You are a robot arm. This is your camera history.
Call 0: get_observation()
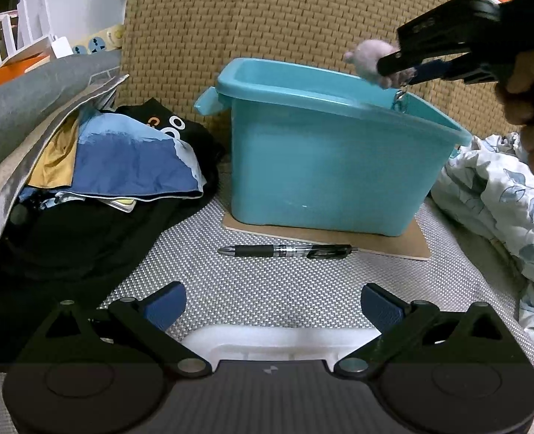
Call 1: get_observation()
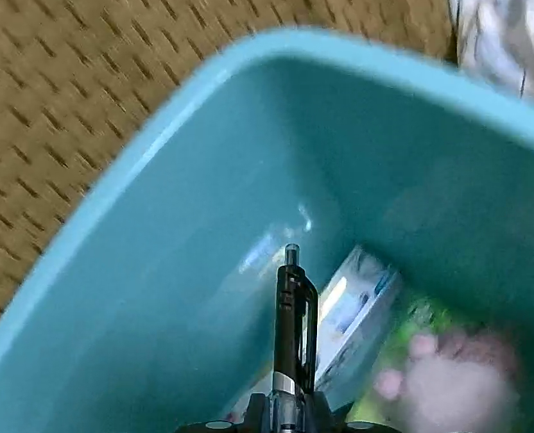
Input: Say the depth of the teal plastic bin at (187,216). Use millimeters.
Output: It's 170mm away.
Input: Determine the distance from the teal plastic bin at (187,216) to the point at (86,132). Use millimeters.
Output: My estimate is 60mm.
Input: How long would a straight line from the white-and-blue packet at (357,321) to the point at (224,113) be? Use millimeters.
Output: About 125mm.
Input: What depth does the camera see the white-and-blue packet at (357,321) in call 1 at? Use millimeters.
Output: 230mm, roughly.
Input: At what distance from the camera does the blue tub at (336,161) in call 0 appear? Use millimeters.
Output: The blue tub at (336,161) in call 0 sits about 249mm away.
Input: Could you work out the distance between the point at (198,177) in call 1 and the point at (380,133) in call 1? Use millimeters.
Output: Roughly 63mm in a straight line.
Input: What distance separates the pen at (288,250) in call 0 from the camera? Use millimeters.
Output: 283mm, roughly.
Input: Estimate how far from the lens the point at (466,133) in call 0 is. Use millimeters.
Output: Close to 221mm.
